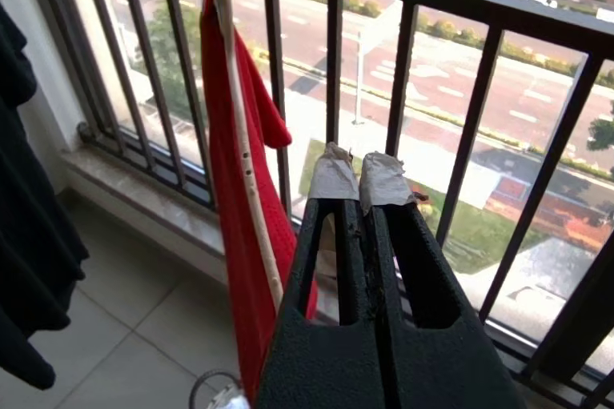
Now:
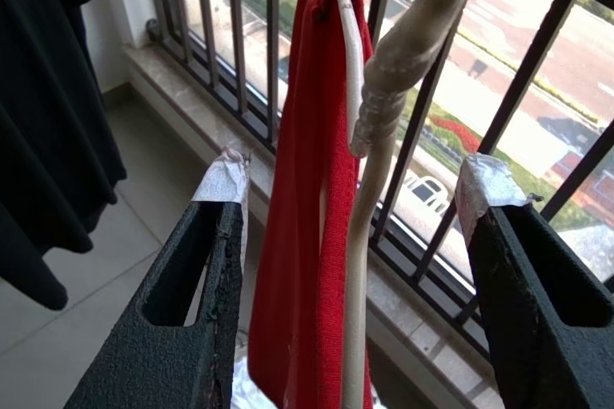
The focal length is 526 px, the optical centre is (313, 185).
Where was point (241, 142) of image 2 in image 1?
[187, 212]
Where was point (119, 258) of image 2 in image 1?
[93, 348]
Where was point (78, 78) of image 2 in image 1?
[31, 167]
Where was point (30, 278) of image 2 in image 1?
[21, 358]
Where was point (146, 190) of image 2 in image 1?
[105, 282]
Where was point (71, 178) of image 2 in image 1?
[40, 257]
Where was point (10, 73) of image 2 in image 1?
out of view
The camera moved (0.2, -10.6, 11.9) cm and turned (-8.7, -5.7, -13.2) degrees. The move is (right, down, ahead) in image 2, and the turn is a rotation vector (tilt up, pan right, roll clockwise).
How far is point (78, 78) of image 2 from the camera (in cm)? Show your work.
In image 1: (31, 167)
Lens distortion: small
Corrected for the turn = (31, 167) rotated by (8.7, 5.7, 13.2) degrees = (109, 32)
Disparity in y = 32 - 78 = -46 px
Pixels from centre = 32 - 185 = -153 px
Depth = (focal length × move down - pixels from centre × move ahead) / disparity = (526 × (-10.6) - (-153) × 11.9) / (-46) = (-5575.6 - (-1820.7)) / (-46) = -3754.9 / (-46) = 81.6 cm
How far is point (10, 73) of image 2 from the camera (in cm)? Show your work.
In image 1: out of view, so can't triangulate
Estimated depth ≈ 70.2 cm
